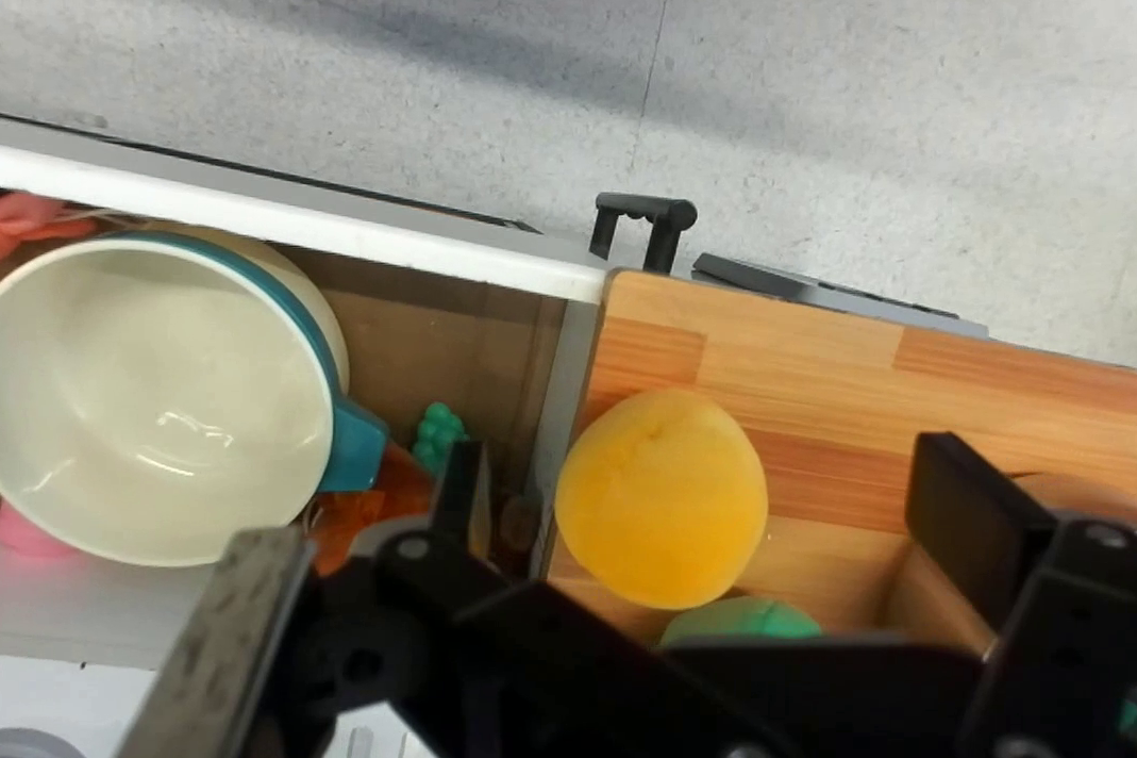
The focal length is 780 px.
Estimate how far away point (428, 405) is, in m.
0.354
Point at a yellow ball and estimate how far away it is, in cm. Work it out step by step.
Location: (663, 504)
Opposite edges: (602, 583), (728, 414)
Size in pixels = √((728 − 602)² + (583 − 414)²) = 211 px
Real size ≈ 6.1 cm
Distance = focal length × real size / size in pixels = 780 × 6.1 / 211 = 22.5 cm
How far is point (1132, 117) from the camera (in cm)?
87.9
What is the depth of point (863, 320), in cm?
26.8
